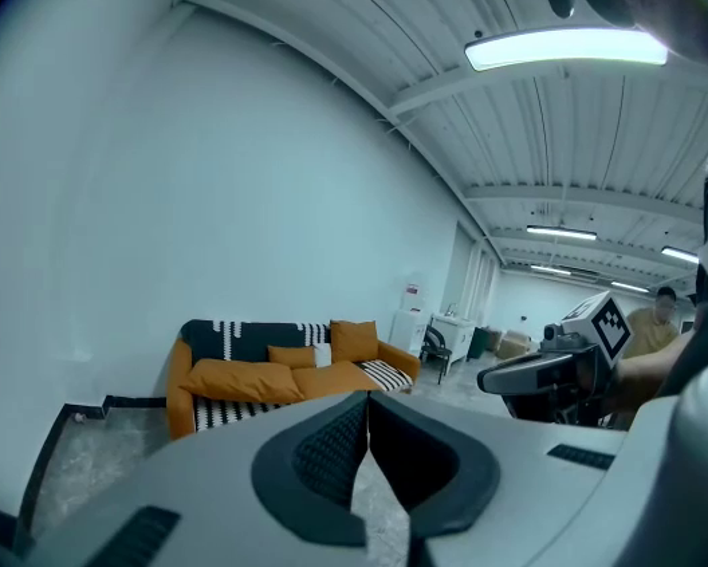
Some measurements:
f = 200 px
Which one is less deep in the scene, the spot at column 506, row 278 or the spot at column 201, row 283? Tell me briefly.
The nearer one is the spot at column 201, row 283.
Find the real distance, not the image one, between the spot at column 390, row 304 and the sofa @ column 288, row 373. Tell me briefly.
Just about 151cm.
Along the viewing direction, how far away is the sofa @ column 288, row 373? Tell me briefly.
I'd estimate 103cm.
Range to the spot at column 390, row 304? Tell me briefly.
About 230cm from the camera.
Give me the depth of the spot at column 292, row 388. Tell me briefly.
I'd say 86cm.
